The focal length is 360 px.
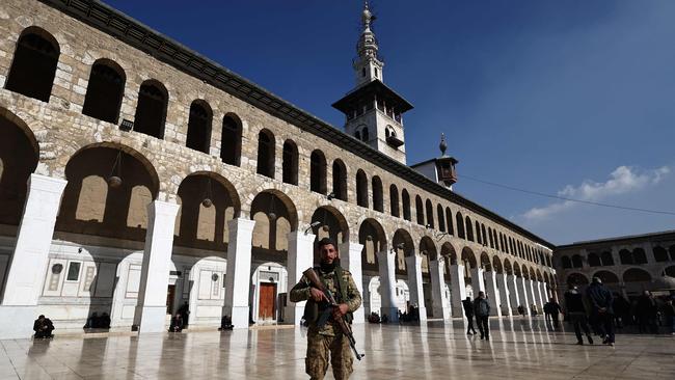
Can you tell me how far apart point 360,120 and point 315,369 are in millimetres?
35739

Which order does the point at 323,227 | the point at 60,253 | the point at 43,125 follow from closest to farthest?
the point at 43,125 < the point at 60,253 < the point at 323,227

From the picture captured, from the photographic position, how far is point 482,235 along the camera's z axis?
31250mm

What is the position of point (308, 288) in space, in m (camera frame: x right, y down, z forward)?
(-0.26, 0.90, 3.27)

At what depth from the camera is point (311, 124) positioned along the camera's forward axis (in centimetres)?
1792

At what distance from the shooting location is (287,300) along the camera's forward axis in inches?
687

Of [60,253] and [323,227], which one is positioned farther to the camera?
[323,227]

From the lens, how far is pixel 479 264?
1127 inches

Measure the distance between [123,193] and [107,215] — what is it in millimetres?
1015

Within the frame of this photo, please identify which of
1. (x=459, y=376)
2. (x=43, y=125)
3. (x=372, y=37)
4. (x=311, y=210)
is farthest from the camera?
(x=372, y=37)

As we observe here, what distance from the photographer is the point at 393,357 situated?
19.9ft

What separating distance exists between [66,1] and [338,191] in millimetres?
13500

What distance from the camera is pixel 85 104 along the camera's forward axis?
46.2 feet

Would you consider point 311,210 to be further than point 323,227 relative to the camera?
No

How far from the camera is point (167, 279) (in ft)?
37.6

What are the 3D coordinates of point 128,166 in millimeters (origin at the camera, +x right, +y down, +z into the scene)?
(-8374, -935, 14344)

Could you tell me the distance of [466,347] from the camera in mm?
7547

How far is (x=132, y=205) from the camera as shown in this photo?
1421 centimetres

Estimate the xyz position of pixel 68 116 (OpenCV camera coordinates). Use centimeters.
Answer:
(-788, -214, 1048)

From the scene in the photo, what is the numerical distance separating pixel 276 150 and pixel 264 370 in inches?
472

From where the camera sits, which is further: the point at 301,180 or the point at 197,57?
the point at 301,180

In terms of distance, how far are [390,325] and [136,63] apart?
49.2ft

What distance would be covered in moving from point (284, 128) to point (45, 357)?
12560 millimetres
